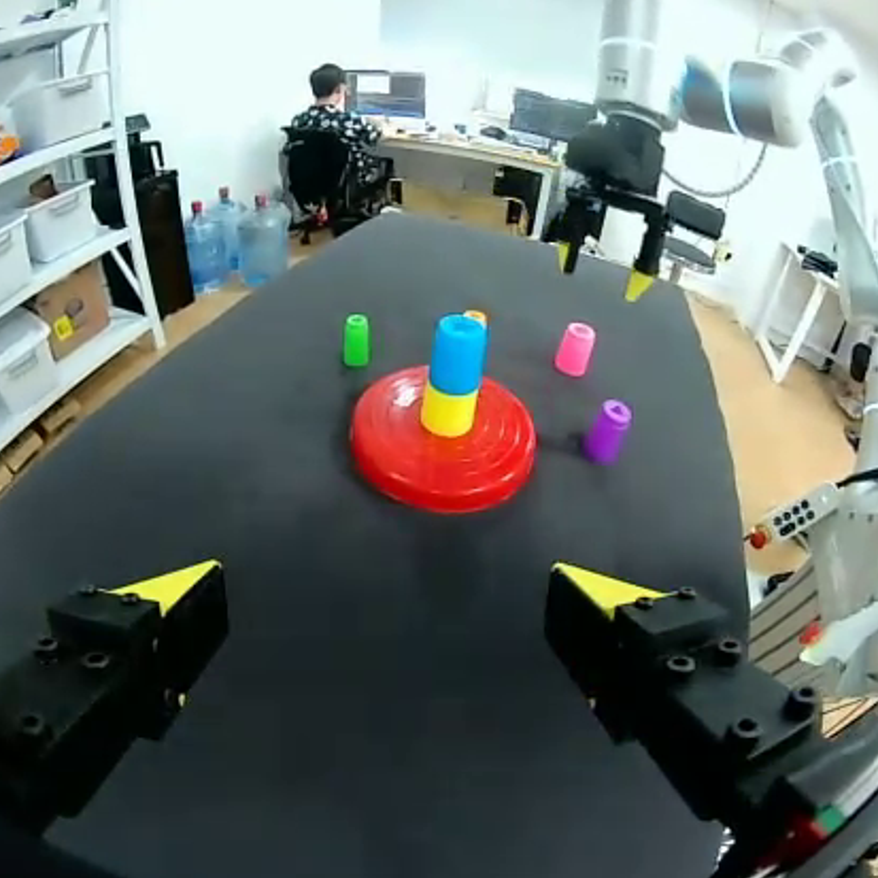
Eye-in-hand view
Q: Is pulling the yellow cylinder at pixel x=445, y=413 to the right in the photo a way to move it away from the purple cylinder at pixel x=606, y=434? Format: JSON
A: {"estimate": "no"}
Q: Reading the picture like a line of English text, which of the green cylinder at pixel x=356, y=324 or the purple cylinder at pixel x=606, y=434 would you reach first? Format: JSON
A: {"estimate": "the green cylinder"}
